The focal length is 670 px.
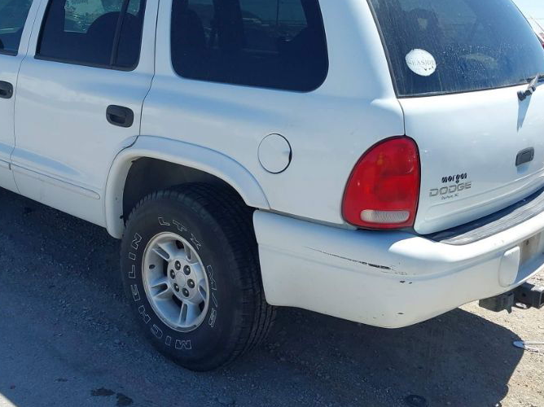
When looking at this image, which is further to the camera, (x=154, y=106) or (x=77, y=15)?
(x=77, y=15)

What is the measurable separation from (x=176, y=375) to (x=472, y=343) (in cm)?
166

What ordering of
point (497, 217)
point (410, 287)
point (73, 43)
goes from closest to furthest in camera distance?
point (410, 287)
point (497, 217)
point (73, 43)

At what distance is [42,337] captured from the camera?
11.7 feet

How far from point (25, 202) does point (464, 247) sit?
4017mm

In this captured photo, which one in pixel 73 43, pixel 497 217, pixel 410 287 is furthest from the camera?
pixel 73 43

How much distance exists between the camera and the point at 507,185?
3167 millimetres

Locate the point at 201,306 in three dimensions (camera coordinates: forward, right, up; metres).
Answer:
(3.36, -0.35, -0.51)

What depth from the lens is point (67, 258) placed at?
458 centimetres

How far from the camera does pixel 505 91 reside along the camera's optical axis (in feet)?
10.3

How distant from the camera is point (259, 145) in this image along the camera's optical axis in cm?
286

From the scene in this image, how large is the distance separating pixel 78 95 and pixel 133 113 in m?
0.49

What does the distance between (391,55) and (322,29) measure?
31 cm

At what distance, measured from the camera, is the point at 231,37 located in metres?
3.11

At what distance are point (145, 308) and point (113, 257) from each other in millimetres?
1266

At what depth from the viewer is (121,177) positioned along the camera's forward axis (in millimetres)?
3513

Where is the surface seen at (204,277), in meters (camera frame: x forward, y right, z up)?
(3.19, -0.32, -0.35)

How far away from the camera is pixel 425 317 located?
282 centimetres

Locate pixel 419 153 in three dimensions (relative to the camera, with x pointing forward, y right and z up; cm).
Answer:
(264, 57, 20)

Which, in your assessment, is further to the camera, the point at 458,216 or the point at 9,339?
the point at 9,339

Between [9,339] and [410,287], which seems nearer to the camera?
[410,287]

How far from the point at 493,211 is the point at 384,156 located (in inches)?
32.5

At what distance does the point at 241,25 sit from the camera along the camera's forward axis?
3.09 metres
